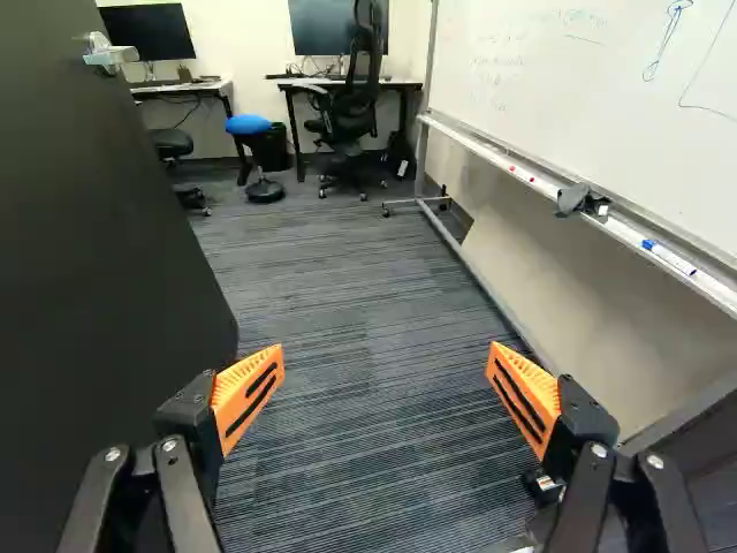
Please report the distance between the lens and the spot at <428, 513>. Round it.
0.76 m.
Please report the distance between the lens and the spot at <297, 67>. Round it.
2.46 m.
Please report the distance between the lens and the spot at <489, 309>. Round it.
1.38 m.
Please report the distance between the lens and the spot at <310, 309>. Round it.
1.37 m.
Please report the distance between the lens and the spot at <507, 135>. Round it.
1.04 m.
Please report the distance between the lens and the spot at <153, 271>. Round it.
0.62 m.
